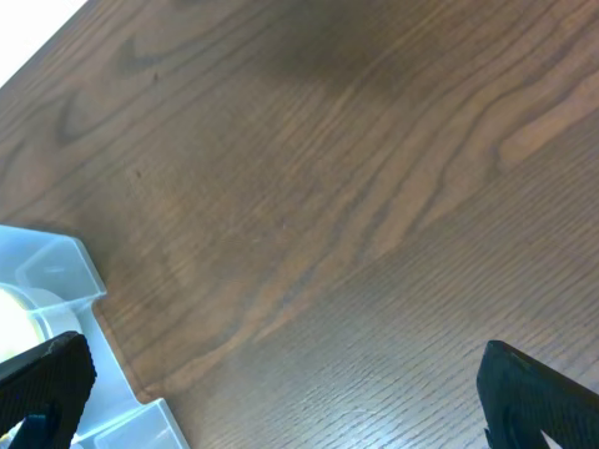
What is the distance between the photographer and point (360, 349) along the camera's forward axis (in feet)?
0.98

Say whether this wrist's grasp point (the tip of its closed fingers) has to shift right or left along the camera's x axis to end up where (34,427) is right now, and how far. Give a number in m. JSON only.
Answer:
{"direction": "left", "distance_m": 0.048}

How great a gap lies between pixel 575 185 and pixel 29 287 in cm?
40.5

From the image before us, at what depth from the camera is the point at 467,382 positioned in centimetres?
28.2

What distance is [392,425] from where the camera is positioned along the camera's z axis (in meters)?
0.29

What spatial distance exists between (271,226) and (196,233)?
65 millimetres

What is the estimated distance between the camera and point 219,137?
331mm

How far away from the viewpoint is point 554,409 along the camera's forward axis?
0.07 m

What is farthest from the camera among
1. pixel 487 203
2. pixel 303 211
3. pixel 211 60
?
pixel 211 60

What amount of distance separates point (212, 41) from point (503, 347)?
0.33m

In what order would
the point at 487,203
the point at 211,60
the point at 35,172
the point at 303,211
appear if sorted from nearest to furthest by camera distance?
the point at 487,203 → the point at 303,211 → the point at 211,60 → the point at 35,172

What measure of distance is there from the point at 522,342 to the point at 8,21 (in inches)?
20.58

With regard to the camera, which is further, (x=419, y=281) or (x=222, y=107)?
(x=222, y=107)

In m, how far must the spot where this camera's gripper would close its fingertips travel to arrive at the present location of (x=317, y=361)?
0.22

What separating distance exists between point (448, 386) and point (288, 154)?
0.20 meters

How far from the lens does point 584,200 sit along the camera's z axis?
27.1 centimetres

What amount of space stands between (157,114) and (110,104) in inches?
2.02

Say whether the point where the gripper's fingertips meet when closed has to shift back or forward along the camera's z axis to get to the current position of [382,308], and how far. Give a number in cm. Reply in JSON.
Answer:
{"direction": "forward", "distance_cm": 20.2}

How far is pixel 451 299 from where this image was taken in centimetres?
28.7

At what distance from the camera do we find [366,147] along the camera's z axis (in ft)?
1.00

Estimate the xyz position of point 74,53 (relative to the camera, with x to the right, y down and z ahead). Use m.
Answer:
(-0.213, -0.162, 0.369)

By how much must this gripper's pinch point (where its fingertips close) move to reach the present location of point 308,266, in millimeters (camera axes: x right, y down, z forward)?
(12, -3, 215)

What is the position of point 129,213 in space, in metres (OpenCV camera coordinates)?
(-0.149, -0.009, 0.348)

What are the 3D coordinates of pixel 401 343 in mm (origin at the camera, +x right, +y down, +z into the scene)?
(72, 85, 293)

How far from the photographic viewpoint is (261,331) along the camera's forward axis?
0.32 meters

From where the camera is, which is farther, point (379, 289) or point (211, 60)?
point (211, 60)
